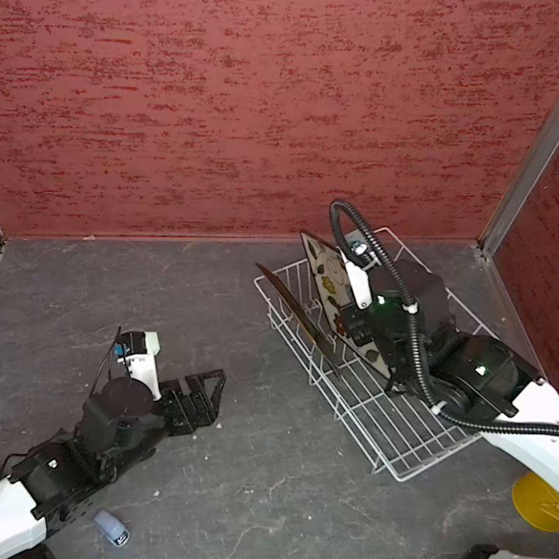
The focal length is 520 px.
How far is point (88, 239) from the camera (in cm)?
127.1
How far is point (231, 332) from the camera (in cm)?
108.7
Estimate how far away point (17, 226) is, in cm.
126.0
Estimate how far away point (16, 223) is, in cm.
125.0
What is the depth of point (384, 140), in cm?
106.5
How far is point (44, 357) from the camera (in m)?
1.04
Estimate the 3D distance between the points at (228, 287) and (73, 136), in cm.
45.6
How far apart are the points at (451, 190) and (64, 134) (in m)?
0.86
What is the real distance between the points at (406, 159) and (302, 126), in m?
0.25
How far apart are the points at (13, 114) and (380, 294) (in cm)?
84.8
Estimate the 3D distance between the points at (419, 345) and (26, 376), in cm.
77.6
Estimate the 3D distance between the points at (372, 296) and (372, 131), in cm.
64.0
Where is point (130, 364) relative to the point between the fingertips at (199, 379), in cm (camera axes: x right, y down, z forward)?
-8.7, -3.4, -8.5
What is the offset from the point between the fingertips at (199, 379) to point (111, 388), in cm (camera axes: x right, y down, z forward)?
-8.9, -2.2, -18.9
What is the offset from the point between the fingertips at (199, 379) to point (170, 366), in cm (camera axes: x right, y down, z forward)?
-6.9, 2.1, 27.1
